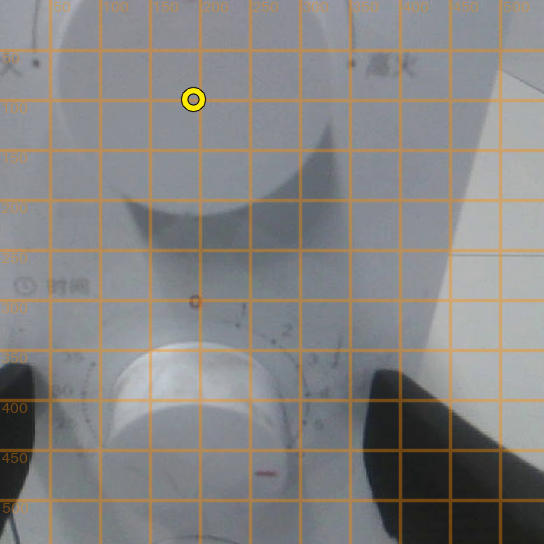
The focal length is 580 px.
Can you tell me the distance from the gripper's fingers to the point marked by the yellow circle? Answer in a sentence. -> The gap is 2.7 inches.
